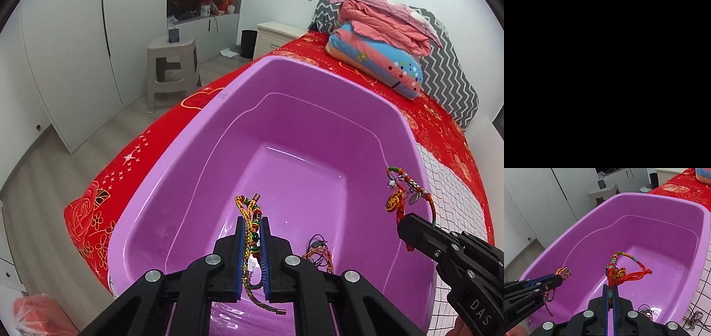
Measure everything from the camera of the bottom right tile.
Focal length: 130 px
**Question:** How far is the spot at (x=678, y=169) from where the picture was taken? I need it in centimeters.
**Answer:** 121.0 cm

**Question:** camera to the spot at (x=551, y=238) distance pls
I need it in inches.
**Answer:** 55.9 in

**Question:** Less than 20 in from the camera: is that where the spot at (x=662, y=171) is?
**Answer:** nope

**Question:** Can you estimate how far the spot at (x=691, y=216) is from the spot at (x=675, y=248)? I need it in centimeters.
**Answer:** 11.1 cm

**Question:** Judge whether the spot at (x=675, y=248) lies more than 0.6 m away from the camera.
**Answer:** nope

